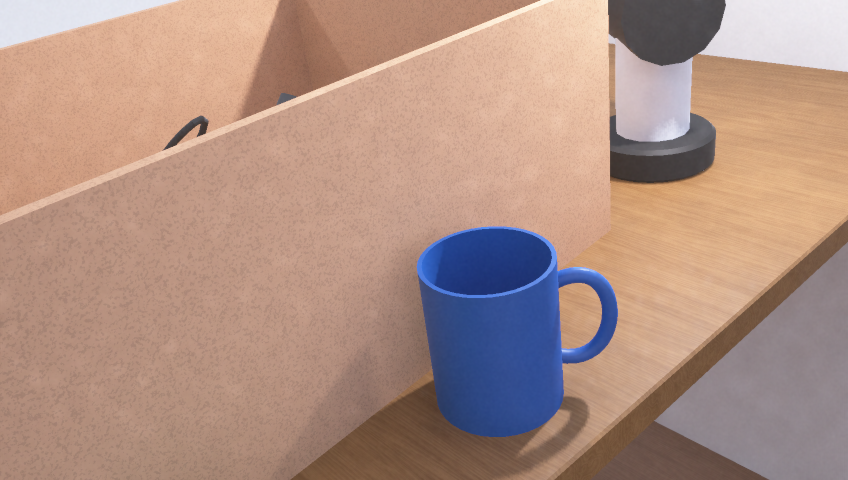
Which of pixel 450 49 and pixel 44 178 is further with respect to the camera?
pixel 44 178

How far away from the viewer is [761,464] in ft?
4.403

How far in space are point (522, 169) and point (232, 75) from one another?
0.391 metres

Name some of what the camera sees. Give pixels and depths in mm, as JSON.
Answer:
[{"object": "mug", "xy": [502, 333], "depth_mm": 438}]

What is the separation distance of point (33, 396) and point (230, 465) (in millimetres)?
127

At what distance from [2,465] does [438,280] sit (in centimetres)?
26.5

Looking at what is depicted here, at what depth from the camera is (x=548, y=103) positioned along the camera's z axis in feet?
1.864

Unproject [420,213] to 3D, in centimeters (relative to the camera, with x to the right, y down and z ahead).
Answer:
(-0.2, -1.7, 49.4)

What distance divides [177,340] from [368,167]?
147 mm

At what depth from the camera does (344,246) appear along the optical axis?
451mm

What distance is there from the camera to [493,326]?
0.436 metres

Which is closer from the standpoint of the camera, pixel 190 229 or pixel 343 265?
pixel 190 229

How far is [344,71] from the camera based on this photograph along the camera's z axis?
83.8 centimetres

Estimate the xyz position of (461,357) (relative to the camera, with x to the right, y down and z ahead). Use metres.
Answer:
(0.022, 0.070, 0.453)

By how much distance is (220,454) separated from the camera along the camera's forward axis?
1.383ft

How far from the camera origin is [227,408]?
41.7 cm

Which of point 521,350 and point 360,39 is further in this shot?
point 360,39

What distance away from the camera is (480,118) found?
0.514m
